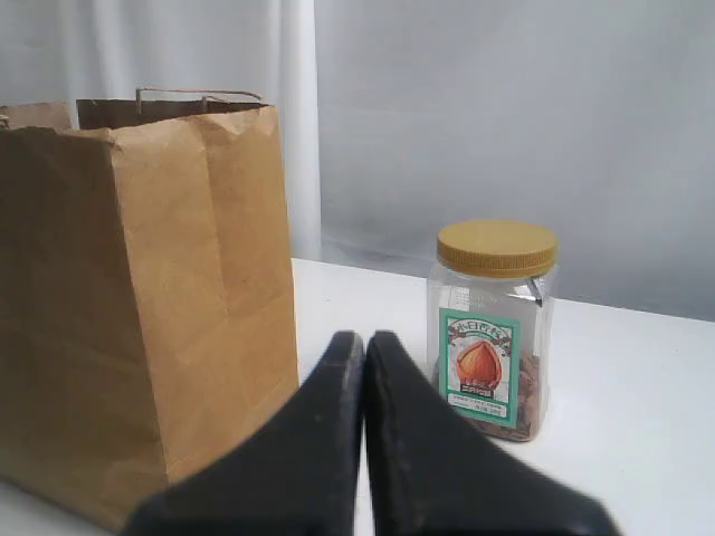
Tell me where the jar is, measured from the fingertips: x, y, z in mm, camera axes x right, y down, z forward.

(102, 28, 302)

